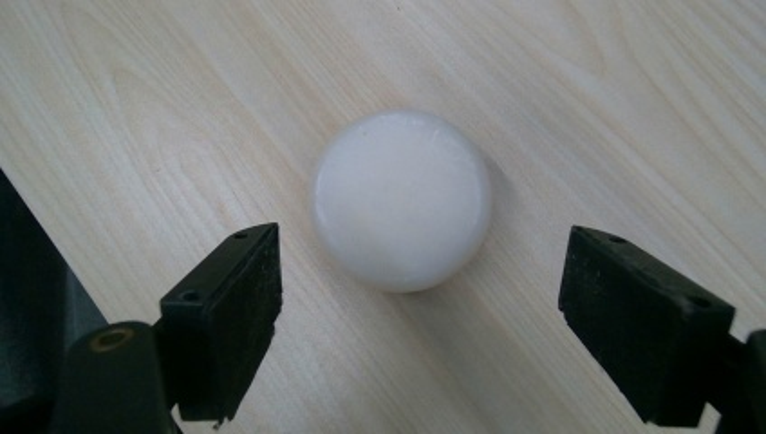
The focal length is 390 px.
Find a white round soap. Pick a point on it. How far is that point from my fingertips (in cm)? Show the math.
Where the fingertips would meet: at (413, 239), depth ≈ 11.2 cm
White round soap: at (403, 201), depth ≈ 13.1 cm
Ahead = object depth - fingertip depth = 13.1 - 11.2 = 1.9 cm
Right of the fingertips ≈ -0.2 cm
Down from the fingertips ≈ -1.2 cm
Distance = sqrt(ahead^2 + right^2 + down^2) = sqrt(1.9^2 + (-0.2)^2 + (-1.2)^2) = 2.3 cm
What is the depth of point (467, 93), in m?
0.170
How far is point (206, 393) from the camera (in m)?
0.068
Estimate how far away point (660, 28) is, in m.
0.167
